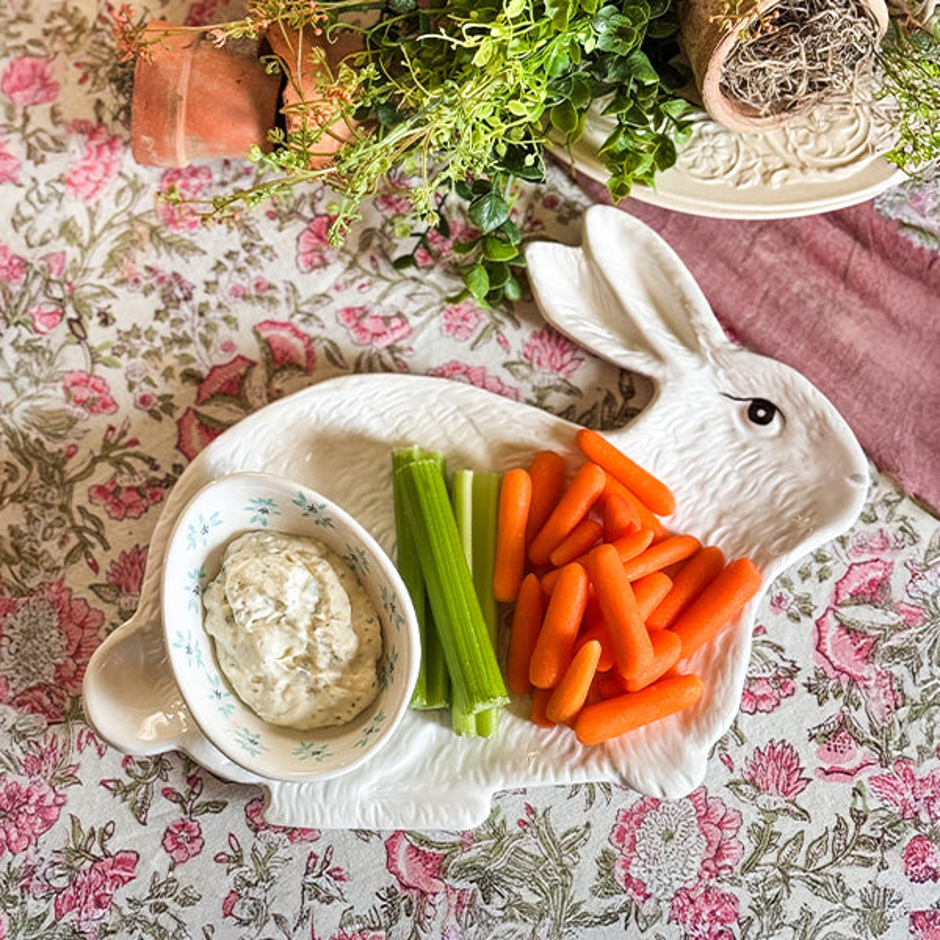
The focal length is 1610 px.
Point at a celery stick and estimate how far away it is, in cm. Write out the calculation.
Pixel: (486, 574)
Edge pixels: (483, 473), (489, 737)
Apparent size = √((489 - 483)² + (737 - 473)²) = 264 px
Physical size ≈ 11.6 cm
Depth = focal length · physical size / apparent size = 1610 · 11.6 / 264 = 70.7 cm
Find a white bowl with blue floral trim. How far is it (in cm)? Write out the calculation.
Pixel: (199, 649)
Edge pixels: (224, 477), (334, 774)
Apparent size = √((334 - 224)² + (774 - 477)²) = 317 px
Physical size ≈ 13.1 cm
Depth = focal length · physical size / apparent size = 1610 · 13.1 / 317 = 66.5 cm
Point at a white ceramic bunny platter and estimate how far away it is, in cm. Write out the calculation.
Pixel: (686, 439)
Edge pixels: (135, 752), (799, 376)
Apparent size = √((799 - 135)² + (752 - 376)²) = 763 px
Physical size ≈ 34.0 cm
Depth = focal length · physical size / apparent size = 1610 · 34.0 / 763 = 71.7 cm
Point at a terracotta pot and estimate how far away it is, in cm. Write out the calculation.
Pixel: (198, 101)
Edge pixels: (132, 104), (278, 96)
Apparent size = √((278 - 132)² + (104 - 96)²) = 146 px
Physical size ≈ 6.4 cm
Depth = focal length · physical size / apparent size = 1610 · 6.4 / 146 = 70.6 cm
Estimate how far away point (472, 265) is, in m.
0.74
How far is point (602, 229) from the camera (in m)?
0.73
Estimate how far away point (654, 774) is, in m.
0.69
